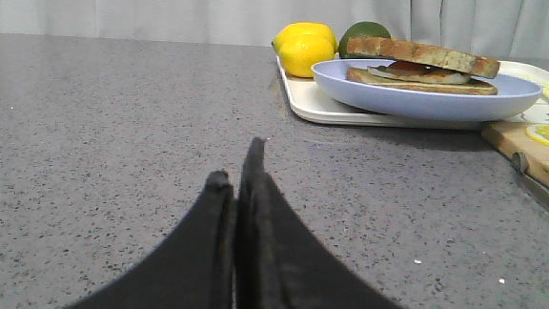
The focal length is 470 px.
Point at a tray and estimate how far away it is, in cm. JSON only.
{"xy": [304, 92], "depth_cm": 55.2}
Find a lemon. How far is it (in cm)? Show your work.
Location: (302, 51)
Edges: (279, 56), (334, 56)
Apparent size = 334 − 279 = 55 px
Actual size ≈ 7.0 cm
Distance from the camera = focal length × actual size / apparent size = 470 × 7.0 / 55 = 59.8 cm
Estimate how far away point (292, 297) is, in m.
0.065
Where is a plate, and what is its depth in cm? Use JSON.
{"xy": [522, 96], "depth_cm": 40.1}
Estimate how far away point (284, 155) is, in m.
0.389
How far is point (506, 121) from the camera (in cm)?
44.6
